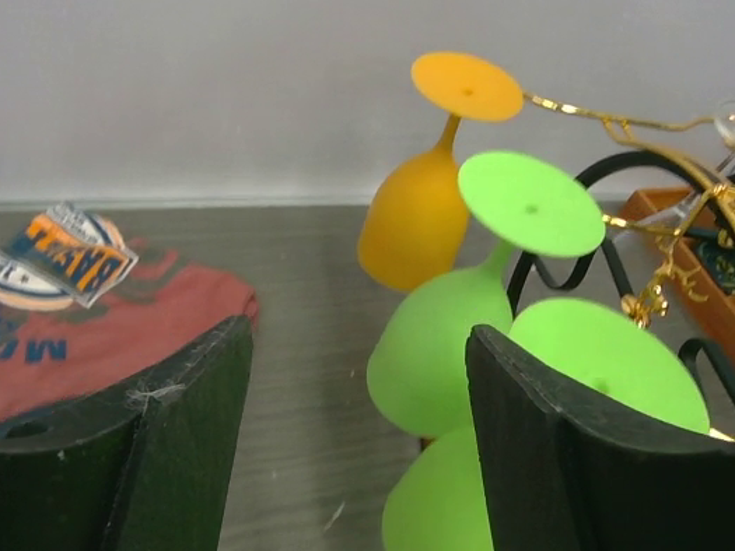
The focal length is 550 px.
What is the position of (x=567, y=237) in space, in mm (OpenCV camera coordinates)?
(93, -18, 255)

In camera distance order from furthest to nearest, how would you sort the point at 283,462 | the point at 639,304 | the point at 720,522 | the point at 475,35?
the point at 475,35 → the point at 283,462 → the point at 639,304 → the point at 720,522

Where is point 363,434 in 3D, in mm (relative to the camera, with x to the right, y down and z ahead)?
(-4, 133, 460)

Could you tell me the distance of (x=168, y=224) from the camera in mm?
550

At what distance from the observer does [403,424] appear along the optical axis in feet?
1.060

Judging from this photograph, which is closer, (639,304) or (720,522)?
(720,522)

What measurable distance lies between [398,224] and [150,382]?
29.4 cm

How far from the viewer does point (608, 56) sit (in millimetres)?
580

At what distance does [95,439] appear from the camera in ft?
0.220

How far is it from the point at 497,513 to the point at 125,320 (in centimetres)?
41.3

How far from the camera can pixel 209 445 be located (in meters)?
0.110

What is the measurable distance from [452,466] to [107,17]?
1.383 feet

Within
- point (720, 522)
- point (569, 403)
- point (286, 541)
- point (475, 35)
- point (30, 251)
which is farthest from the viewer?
point (475, 35)

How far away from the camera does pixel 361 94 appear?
54.5 cm

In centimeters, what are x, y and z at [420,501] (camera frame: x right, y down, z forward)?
(2.5, 10.8, 26.4)

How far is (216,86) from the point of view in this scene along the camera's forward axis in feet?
1.641

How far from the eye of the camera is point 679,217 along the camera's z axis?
0.966 feet

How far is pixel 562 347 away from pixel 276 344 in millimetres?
340

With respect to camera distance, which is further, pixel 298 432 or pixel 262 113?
pixel 262 113

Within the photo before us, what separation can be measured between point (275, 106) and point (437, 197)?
9.36 inches

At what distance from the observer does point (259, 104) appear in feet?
1.726

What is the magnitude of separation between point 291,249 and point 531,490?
0.490 meters
